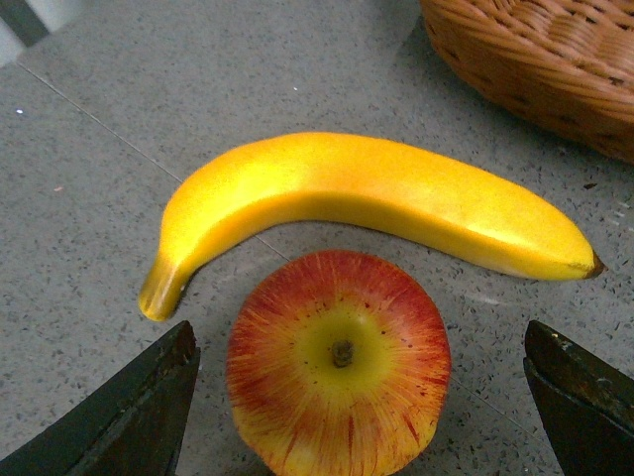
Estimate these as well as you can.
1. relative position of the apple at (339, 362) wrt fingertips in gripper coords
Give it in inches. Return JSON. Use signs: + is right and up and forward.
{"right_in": -0.1, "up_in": -0.4, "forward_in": 0.0}
